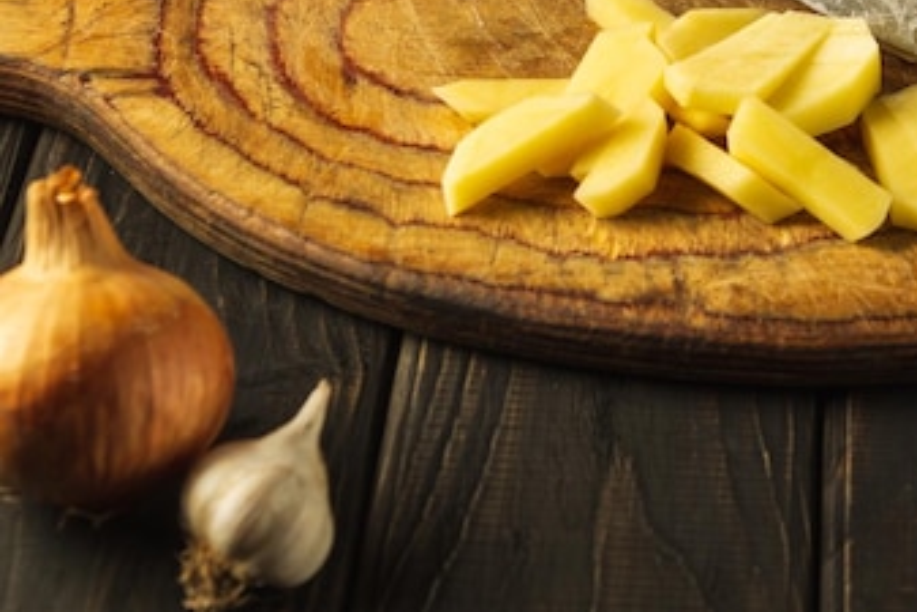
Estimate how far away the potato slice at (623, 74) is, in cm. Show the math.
Edge pixels: (569, 77), (662, 77)
Physical span ≈ 2.7 cm
Apparent span = 662 − 569 = 93 px
Focal length ≈ 3890 px
Depth = focal length × physical span / apparent span = 3890 × 2.7 / 93 = 112.9 cm
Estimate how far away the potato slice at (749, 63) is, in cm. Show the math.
Edge pixels: (675, 103), (832, 20)
Physical span ≈ 5.2 cm
Apparent span = √((832 − 675)² + (103 − 20)²) = 178 px
Depth = focal length × physical span / apparent span = 3890 × 5.2 / 178 = 113.6 cm
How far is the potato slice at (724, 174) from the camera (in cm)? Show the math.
Edge pixels: (667, 138), (793, 216)
Physical span ≈ 4.3 cm
Apparent span = √((793 − 667)² + (216 − 138)²) = 148 px
Depth = focal length × physical span / apparent span = 3890 × 4.3 / 148 = 113.0 cm
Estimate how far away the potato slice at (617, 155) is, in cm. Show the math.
Edge pixels: (666, 114), (579, 204)
Physical span ≈ 3.6 cm
Apparent span = √((666 − 579)² + (204 − 114)²) = 125 px
Depth = focal length × physical span / apparent span = 3890 × 3.6 / 125 = 112.0 cm
